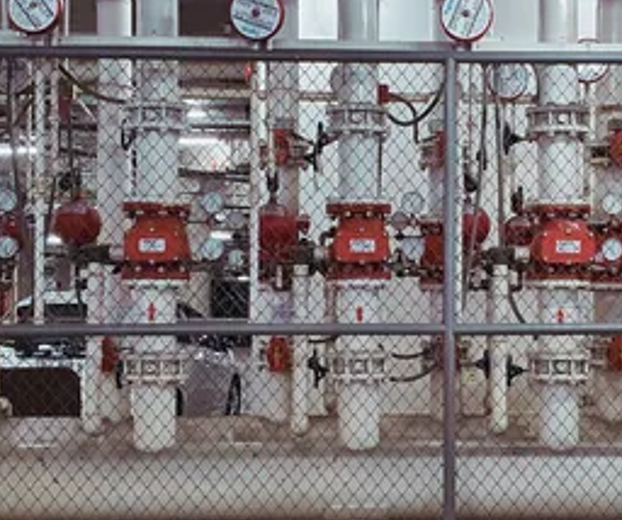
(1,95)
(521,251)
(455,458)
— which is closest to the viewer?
(455,458)

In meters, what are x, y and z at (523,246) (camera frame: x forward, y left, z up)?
(5.54, -1.08, 0.07)

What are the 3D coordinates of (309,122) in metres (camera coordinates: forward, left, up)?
(7.07, 0.00, 0.87)

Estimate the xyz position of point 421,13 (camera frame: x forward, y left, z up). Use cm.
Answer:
(740, -74, 165)

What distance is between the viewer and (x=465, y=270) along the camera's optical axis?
568 centimetres

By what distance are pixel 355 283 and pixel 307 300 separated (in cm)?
50

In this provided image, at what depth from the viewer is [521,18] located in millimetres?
7459

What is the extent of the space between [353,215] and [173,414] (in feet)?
4.05

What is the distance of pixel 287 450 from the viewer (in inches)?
193

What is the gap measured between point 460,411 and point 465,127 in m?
1.59

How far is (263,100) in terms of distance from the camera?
17.7 ft

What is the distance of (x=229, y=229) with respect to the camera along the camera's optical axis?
6.54 metres

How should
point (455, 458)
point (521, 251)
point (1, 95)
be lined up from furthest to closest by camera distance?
point (1, 95), point (521, 251), point (455, 458)

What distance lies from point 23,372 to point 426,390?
4.17 m

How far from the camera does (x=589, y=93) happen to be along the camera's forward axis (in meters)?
5.89

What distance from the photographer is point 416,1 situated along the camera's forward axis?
24.3ft

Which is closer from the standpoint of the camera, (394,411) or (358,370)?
(358,370)

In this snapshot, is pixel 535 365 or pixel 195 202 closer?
pixel 535 365

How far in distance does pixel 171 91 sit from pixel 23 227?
1224 millimetres

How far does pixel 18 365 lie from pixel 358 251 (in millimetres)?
5253

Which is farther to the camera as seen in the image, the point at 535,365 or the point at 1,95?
the point at 1,95

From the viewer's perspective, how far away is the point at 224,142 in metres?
8.83

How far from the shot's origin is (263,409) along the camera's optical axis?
6.64 meters
